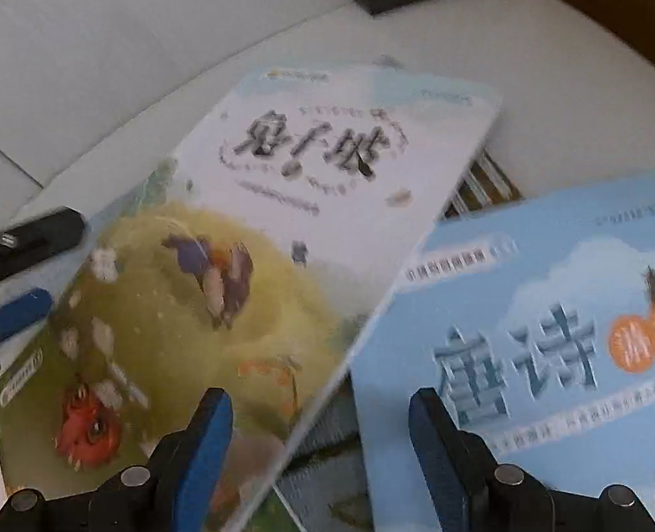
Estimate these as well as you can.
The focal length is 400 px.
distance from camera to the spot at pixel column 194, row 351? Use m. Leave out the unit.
0.151
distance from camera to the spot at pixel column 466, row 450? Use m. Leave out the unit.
0.081
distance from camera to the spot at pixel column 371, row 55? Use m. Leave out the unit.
0.221
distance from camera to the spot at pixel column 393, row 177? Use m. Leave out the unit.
0.164
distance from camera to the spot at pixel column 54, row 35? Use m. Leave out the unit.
0.205
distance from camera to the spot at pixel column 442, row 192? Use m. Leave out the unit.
0.154
